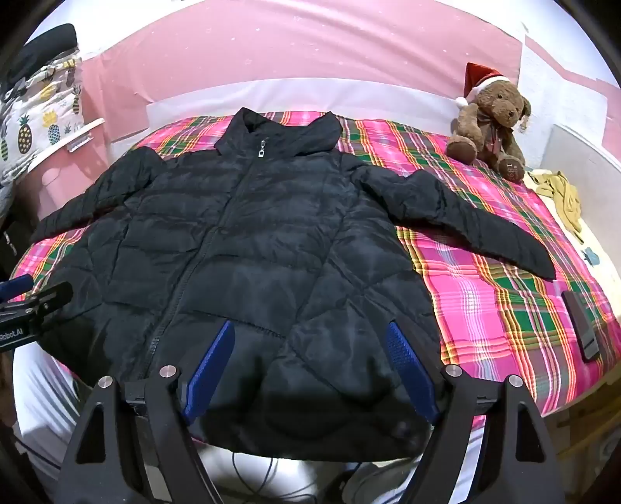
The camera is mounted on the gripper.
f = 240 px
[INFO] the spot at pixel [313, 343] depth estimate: 18.3 centimeters
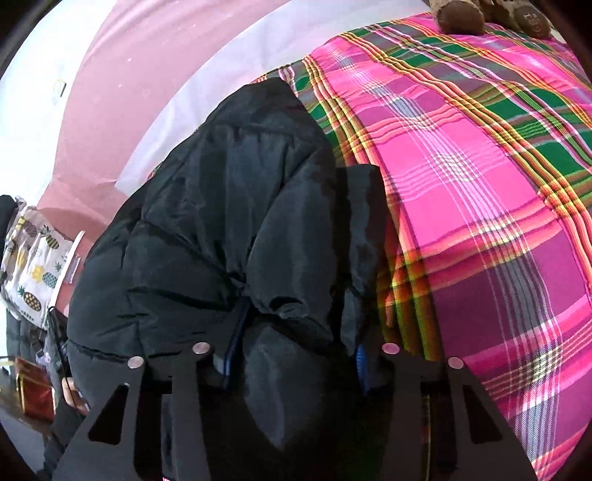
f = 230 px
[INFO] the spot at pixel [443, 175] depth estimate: 11.8 centimeters
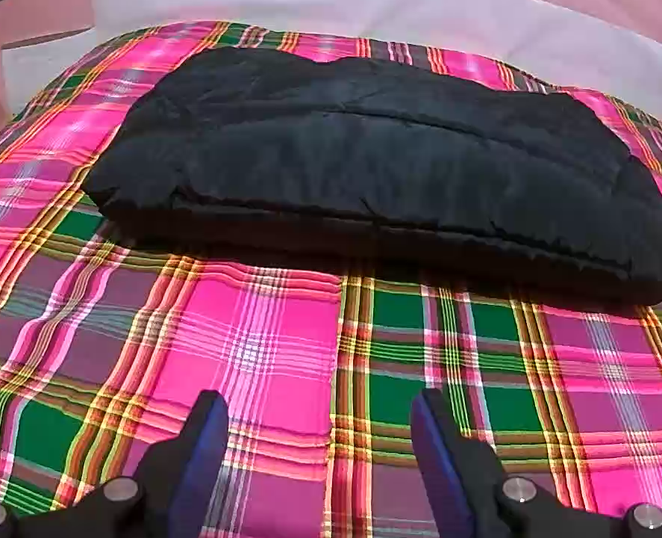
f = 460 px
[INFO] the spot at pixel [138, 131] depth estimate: 32.0 centimeters
